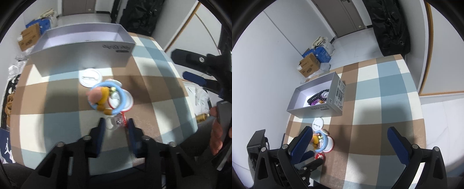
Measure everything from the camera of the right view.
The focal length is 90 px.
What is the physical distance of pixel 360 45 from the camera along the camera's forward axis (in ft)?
4.109

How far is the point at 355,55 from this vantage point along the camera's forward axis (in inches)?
44.55

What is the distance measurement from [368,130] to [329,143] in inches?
3.64

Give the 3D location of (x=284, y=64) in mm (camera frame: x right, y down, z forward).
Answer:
(-862, -468, 854)

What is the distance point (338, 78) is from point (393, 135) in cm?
19.0

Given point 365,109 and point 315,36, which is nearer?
point 365,109

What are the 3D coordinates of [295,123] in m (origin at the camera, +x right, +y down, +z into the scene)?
(-0.207, 0.082, 0.281)

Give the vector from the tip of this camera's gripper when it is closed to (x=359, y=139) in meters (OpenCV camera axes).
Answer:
(0.017, 0.040, 0.037)

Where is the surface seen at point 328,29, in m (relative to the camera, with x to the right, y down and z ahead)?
(-0.595, -1.901, 1.789)

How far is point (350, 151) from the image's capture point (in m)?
0.160

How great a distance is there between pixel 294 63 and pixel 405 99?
1.343m

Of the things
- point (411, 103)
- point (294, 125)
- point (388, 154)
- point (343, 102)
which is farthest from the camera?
point (294, 125)

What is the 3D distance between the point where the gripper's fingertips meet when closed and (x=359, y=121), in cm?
6.1

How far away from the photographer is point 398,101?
6.65 inches

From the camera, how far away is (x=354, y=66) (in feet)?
0.982

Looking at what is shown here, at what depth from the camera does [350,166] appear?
0.464 feet

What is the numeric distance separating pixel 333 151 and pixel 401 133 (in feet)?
0.479

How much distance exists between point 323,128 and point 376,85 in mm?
174

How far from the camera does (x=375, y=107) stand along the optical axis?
0.620ft

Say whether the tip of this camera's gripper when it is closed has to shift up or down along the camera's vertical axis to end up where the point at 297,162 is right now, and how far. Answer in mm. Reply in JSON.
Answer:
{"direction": "down", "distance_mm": 21}

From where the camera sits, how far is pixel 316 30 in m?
1.393

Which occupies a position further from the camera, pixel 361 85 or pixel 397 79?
pixel 361 85

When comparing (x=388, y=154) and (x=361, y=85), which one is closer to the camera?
(x=388, y=154)

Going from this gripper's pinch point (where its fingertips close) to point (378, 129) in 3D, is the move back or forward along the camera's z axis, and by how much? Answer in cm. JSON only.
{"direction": "forward", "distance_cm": 3.2}

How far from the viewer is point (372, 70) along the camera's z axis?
0.249 meters

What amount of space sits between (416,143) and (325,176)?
200 mm

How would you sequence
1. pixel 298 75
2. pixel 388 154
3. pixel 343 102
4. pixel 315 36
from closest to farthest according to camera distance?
pixel 388 154 → pixel 343 102 → pixel 298 75 → pixel 315 36
